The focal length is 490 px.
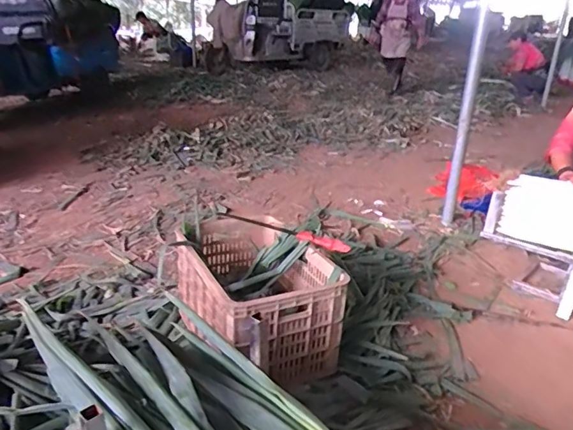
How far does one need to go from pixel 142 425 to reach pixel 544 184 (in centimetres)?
175.7

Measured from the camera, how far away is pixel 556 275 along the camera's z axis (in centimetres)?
207.6

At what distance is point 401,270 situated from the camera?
6.481 feet

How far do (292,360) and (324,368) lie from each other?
4.37 inches

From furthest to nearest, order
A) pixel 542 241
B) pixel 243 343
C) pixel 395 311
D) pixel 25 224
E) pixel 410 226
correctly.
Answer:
pixel 410 226, pixel 25 224, pixel 542 241, pixel 395 311, pixel 243 343

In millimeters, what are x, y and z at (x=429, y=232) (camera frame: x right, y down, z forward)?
(740, 91, 2534)

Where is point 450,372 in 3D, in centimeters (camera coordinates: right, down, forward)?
(49.5, 47.3, 147.0)

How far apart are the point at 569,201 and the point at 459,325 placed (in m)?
0.675

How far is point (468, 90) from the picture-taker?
7.835 feet

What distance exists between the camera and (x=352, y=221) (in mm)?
2601

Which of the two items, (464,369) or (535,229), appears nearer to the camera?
(464,369)

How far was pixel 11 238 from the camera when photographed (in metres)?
2.177

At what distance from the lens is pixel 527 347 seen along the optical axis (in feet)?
5.284

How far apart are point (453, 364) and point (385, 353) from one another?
219mm

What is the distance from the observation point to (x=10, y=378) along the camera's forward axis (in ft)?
3.582

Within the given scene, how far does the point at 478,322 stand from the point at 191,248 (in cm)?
103.1

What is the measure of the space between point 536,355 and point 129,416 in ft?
4.422

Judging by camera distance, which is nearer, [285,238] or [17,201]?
[285,238]

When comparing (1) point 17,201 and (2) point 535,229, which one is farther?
(1) point 17,201

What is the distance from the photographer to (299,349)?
1.326m

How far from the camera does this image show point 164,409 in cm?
75.5

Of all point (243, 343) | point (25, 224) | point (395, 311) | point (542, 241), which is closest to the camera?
point (243, 343)

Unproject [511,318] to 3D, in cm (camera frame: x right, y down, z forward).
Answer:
(80.8, 37.0, 175.6)
